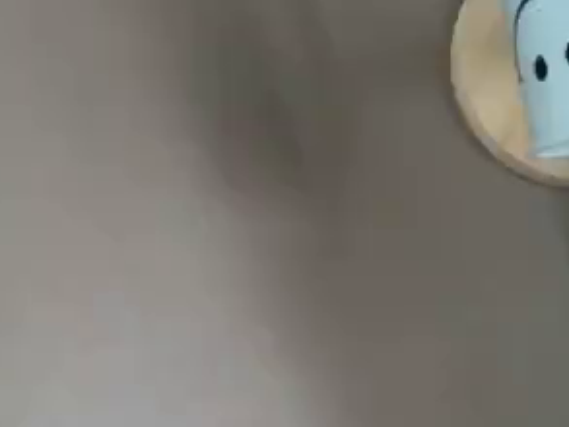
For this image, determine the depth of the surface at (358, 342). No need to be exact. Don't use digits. forty-seven centimetres
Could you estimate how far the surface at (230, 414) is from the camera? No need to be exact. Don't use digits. forty-six centimetres
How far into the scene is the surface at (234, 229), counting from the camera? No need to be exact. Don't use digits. forty-six centimetres
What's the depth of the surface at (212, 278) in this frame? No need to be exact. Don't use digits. forty-six centimetres
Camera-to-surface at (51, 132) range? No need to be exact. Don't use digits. forty-six centimetres
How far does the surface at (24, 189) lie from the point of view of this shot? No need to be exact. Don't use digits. forty-six centimetres
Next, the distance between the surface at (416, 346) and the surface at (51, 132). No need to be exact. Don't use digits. twenty-six centimetres
